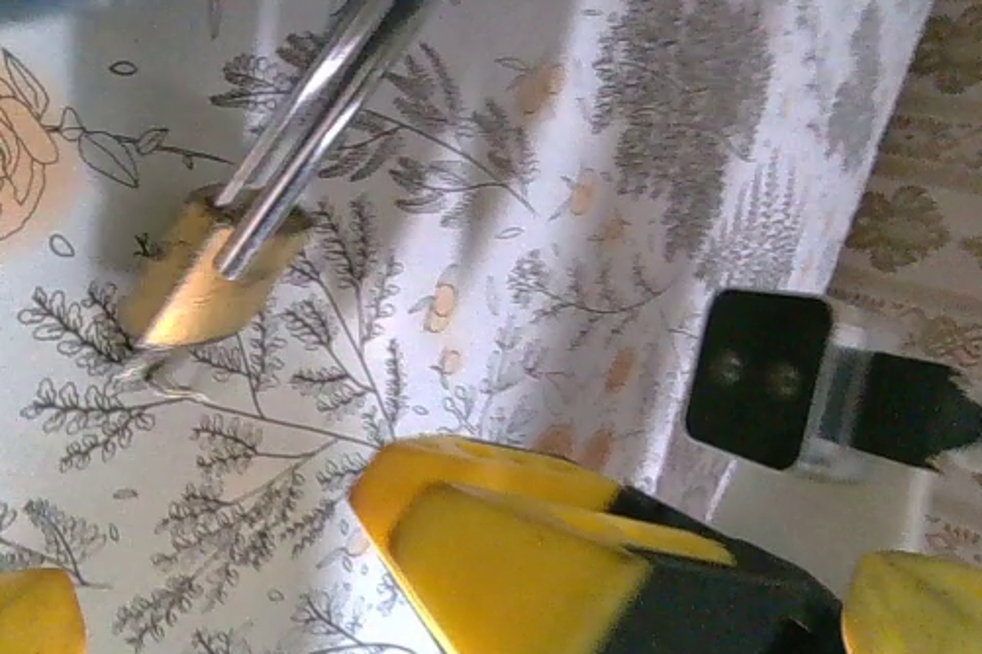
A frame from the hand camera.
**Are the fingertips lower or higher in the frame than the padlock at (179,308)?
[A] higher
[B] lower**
B

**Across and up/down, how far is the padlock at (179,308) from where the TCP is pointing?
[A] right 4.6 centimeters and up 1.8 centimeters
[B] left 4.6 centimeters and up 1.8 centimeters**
B

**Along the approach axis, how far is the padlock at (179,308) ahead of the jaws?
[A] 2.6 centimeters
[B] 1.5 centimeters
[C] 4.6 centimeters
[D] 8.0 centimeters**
C

